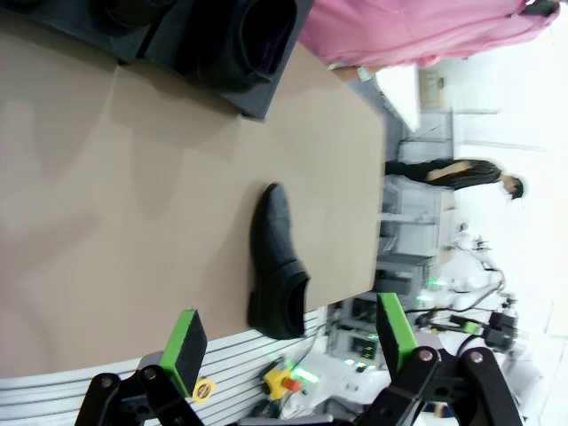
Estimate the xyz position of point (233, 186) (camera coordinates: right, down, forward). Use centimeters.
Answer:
(-8.2, -5.1, 51.1)

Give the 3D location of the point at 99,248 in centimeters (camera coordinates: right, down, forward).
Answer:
(-21.8, 3.6, 33.7)

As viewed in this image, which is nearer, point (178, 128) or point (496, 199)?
point (178, 128)

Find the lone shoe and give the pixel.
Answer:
(274, 266)

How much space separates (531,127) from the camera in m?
3.158

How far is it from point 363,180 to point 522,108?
12.820ft

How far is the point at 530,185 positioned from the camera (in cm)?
316.4

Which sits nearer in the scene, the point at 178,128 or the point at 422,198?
the point at 178,128

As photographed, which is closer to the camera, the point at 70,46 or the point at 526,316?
the point at 70,46

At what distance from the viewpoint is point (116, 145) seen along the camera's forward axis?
0.343 meters

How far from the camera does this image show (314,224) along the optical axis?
0.719m

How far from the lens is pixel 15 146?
24.2cm

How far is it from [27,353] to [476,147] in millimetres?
4458

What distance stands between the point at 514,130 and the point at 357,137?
12.361ft

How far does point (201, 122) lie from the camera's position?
446mm

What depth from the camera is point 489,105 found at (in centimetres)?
349.2

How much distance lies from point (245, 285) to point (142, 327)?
205 millimetres

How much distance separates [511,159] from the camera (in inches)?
130.52
